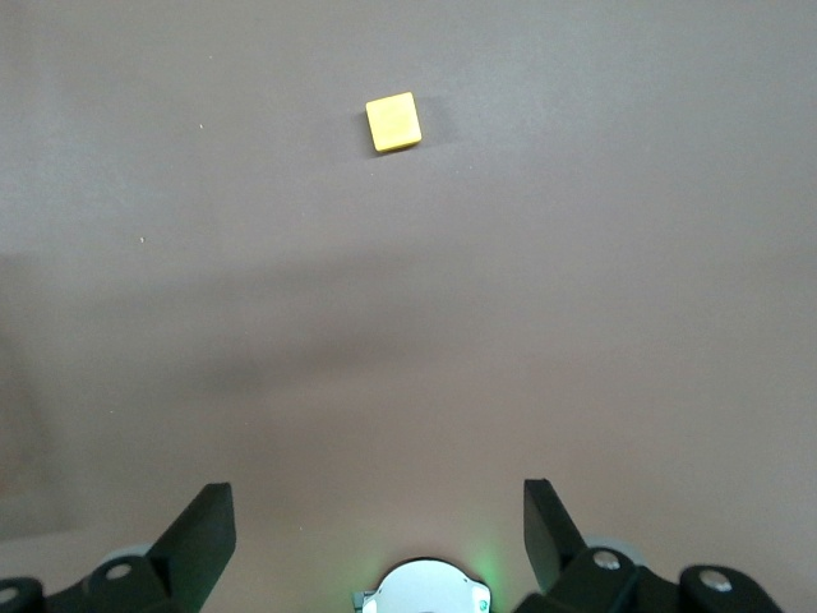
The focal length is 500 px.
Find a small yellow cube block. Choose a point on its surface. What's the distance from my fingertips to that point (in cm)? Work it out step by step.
Where the fingertips would meet: at (379, 488), depth ≈ 16.4 cm
Small yellow cube block: at (392, 115), depth ≈ 51.4 cm
Forward = object depth - fingertip depth = 51.4 - 16.4 = 35.0 cm
Right of the fingertips ≈ -0.9 cm
Down from the fingertips ≈ -26.1 cm
Straight-line distance = √(forward² + right² + down²) = √(35.0² + (-0.9)² + (-26.1)²) = 43.7 cm
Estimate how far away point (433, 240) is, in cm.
59.1
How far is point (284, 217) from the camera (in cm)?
58.3
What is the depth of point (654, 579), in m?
0.106
